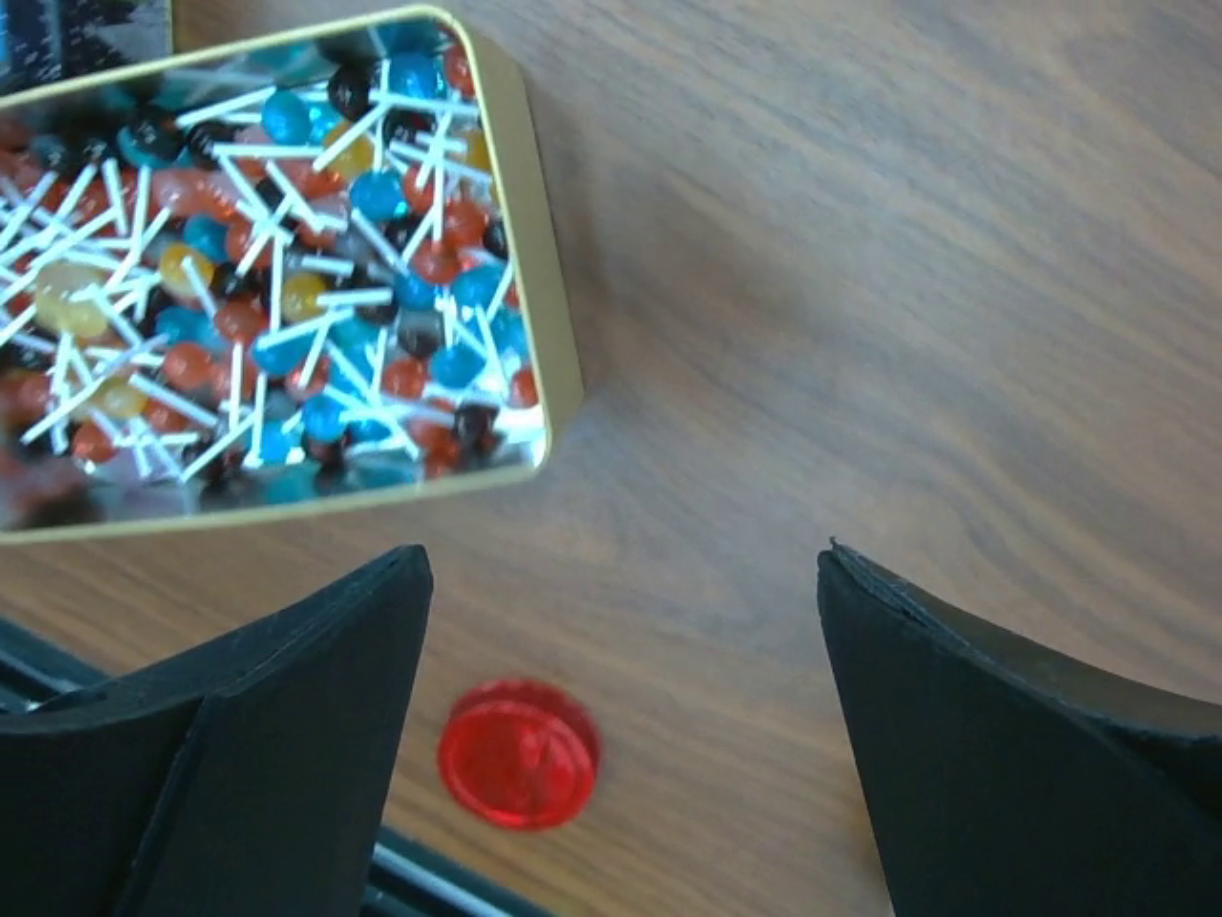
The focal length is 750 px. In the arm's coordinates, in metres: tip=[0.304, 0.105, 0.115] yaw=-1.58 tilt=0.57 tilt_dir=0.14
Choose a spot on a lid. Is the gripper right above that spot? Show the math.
Lid: pixel (520, 753)
Where the gripper would land: (651, 428)
Error right in the picture ~ -0.048 m
Error up in the picture ~ -0.127 m
Picture right, in the arm's axes = (cos(yaw), sin(yaw)) = (cos(-1.58), sin(-1.58)) = (-0.009, -1.000)
Picture up, in the arm's axes = (-sin(yaw), cos(yaw)) = (1.000, -0.009)
Move = error right * picture right + error up * picture up = -0.048 * (-0.009, -1.000) + (-0.127) * (1.000, -0.009) = (-0.127, 0.049) m
New position = tip + move = (0.304, 0.105) + (-0.127, 0.049) = (0.177, 0.154) m
Length of the move = sqrt((-0.127)**2 + 0.049**2) = 0.136 m
Lined up (within 0.02 m)? 0.136 >= 0.02, so no
